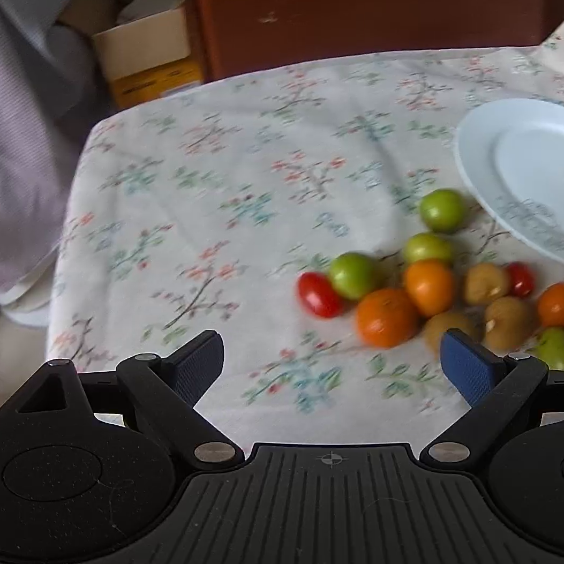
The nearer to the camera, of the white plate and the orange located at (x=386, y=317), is the orange.
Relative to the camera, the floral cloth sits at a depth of 11 inches.
